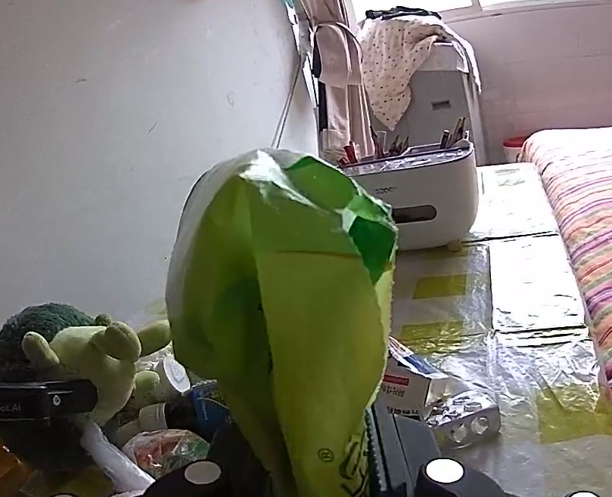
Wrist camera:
Give a pixel on the green plastic bag, and its distance along the optical axis in millimeters.
(293, 328), 78 mm
